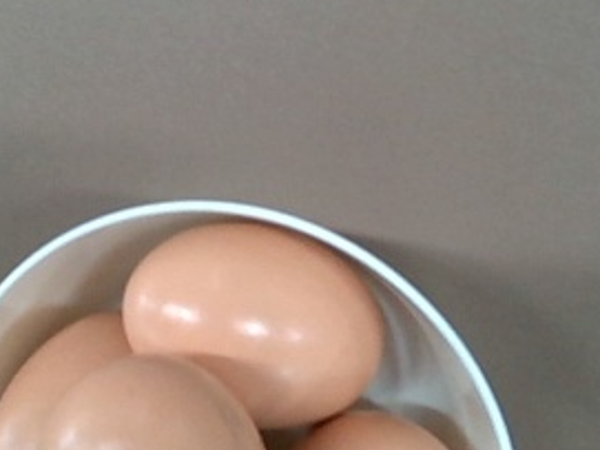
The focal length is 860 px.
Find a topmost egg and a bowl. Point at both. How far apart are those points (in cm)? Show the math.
Topmost egg: at (275, 313), depth ≈ 16.0 cm
Bowl: at (432, 382), depth ≈ 18.2 cm
Gap in the image plane ≈ 3.9 cm
Depth gap = 18.2 - 16.0 = 2.2 cm
Distance = √(gap in the image plane² + depth gap²) = √(3.9² + 2.2²) = 4.5 cm
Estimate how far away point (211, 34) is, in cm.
20.5
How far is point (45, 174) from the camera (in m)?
0.220
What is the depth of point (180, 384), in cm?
14.8
